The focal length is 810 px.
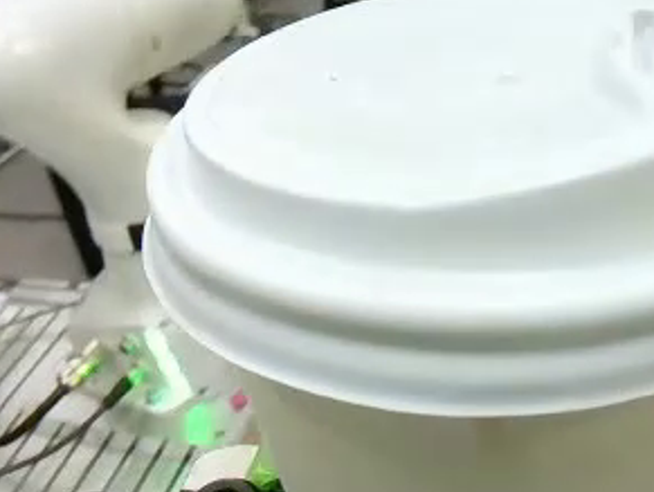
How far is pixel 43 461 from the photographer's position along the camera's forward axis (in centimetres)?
73.5

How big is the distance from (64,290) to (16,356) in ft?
0.445

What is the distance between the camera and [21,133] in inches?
23.39

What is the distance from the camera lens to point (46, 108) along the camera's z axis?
0.583 m

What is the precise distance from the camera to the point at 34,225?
279.1 cm

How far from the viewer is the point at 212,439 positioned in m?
0.726

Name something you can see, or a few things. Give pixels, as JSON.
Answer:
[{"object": "held cup", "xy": [518, 257]}]

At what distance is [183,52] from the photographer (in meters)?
0.663

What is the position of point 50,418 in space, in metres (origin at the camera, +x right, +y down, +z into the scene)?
(-0.278, 0.173, 0.778)

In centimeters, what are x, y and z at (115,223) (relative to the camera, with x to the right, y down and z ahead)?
(-17.9, -1.6, 68.0)

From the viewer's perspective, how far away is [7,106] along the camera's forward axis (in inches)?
22.40

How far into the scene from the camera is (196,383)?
760 millimetres
